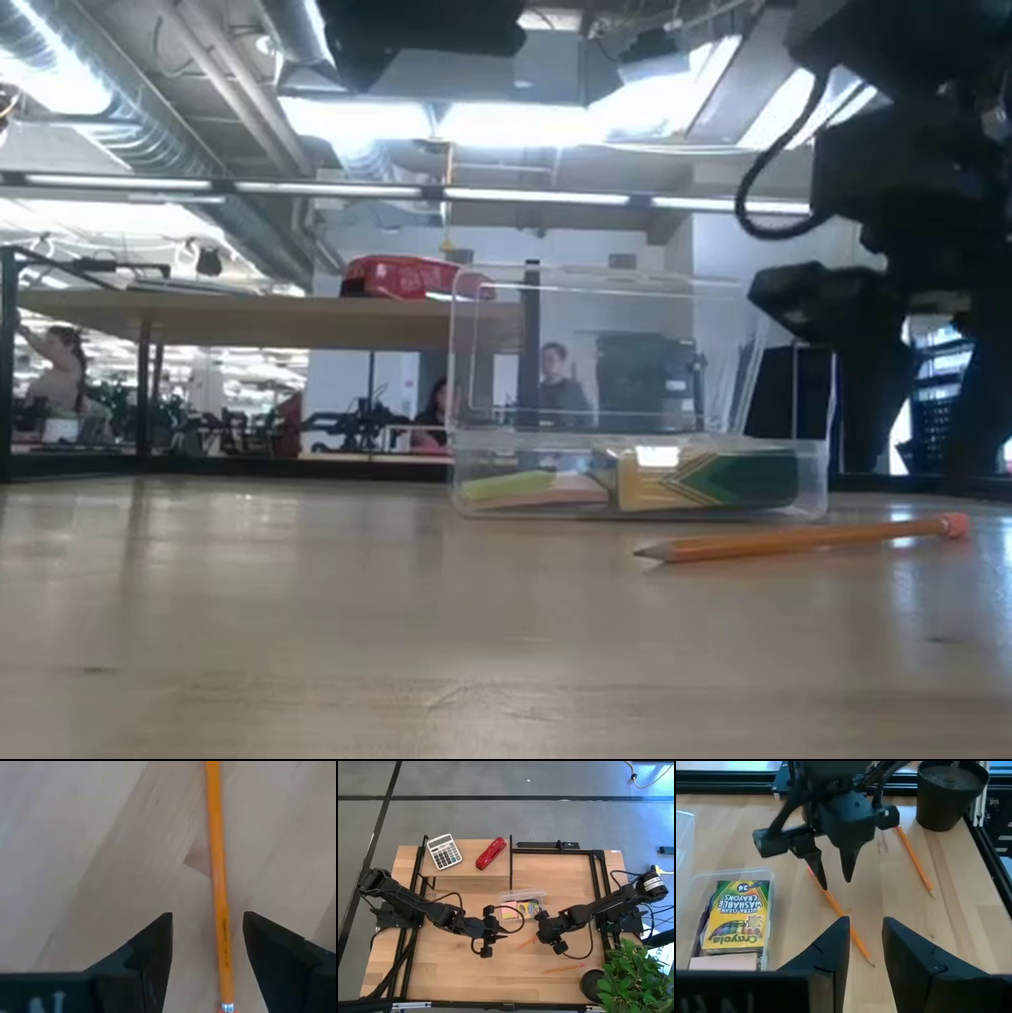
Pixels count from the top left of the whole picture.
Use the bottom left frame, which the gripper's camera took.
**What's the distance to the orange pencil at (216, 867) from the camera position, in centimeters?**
13.2 centimeters.

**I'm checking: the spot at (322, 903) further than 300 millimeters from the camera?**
No.

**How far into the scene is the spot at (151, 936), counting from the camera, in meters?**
0.079 meters.

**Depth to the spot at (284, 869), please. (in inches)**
5.4 inches.

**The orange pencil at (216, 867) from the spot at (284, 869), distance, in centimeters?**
4.5 centimeters.

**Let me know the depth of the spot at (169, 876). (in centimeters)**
13.6 centimeters.

